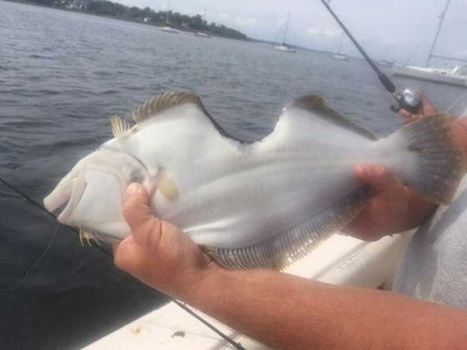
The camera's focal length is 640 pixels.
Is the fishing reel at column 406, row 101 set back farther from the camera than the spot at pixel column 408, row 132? yes
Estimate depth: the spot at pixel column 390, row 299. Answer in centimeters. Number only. 102.6
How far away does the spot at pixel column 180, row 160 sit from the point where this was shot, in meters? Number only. 1.132
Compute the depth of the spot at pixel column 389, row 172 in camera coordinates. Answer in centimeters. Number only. 119.6
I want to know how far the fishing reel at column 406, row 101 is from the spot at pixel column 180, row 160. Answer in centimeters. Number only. 87.5
